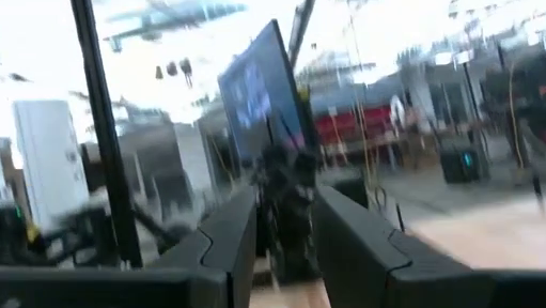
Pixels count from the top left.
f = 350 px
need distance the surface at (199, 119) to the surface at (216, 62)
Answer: Estimated: 28.0 in.
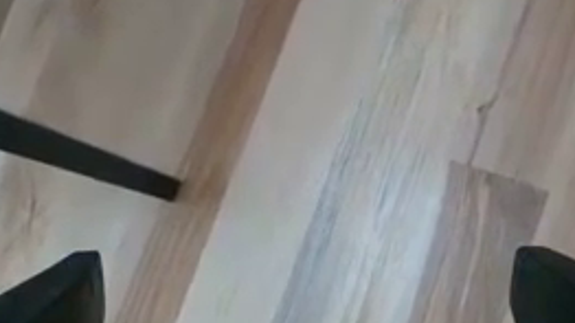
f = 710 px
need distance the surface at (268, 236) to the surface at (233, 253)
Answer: Estimated: 0.7 in.
